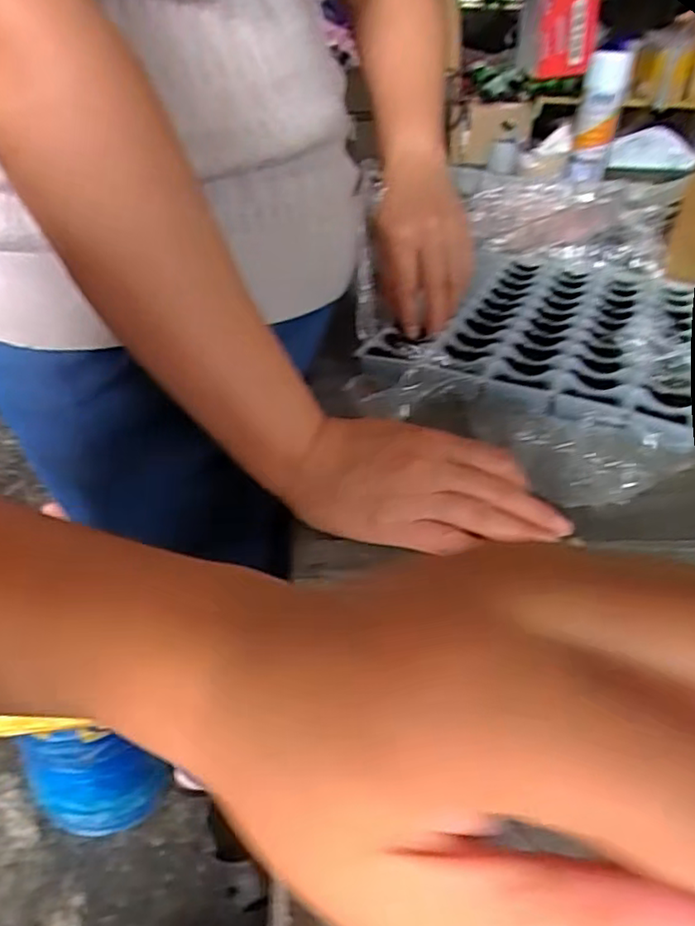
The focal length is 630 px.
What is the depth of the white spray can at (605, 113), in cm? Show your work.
Edges: (618, 42), (577, 183)
True size: about 24.0 cm
Size in pixels = sqrt((618 - 577)^2 + (183 - 42)^2) = 147 px
Depth = focal length * true size / size in pixels = 630 * 24.0 / 147 = 102.9 cm
